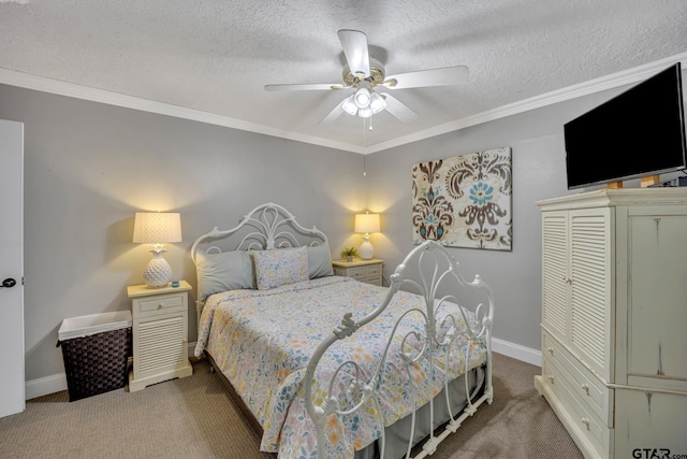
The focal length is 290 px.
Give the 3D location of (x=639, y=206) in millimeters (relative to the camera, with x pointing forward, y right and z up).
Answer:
(1463, 1473, 112)

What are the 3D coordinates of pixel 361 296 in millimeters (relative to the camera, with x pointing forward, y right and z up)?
(2672, 161, -605)

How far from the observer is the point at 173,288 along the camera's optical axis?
263cm

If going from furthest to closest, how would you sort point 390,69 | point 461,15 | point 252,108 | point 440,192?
point 440,192
point 252,108
point 390,69
point 461,15

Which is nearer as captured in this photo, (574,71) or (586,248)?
(586,248)

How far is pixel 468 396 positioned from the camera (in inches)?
80.4

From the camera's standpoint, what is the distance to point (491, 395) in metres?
2.22

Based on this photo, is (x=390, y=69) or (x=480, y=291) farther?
(x=480, y=291)

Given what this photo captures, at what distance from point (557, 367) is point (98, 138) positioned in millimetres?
4135

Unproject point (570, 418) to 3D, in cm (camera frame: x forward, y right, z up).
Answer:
(187, 145, -120)

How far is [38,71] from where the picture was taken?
2252 mm

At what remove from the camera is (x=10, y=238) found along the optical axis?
6.76 feet

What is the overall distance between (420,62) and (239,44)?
127 centimetres

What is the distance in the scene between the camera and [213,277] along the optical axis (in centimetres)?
285

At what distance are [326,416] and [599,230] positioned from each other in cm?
169

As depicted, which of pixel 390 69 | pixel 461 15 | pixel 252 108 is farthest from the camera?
pixel 252 108

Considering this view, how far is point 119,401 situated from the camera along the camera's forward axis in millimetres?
2270

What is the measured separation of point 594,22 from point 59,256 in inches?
164

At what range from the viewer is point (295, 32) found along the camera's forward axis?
181 centimetres

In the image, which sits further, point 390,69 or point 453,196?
point 453,196

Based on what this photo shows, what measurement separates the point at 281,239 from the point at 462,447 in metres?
2.71

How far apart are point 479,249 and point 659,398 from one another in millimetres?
1880

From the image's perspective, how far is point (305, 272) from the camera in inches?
131
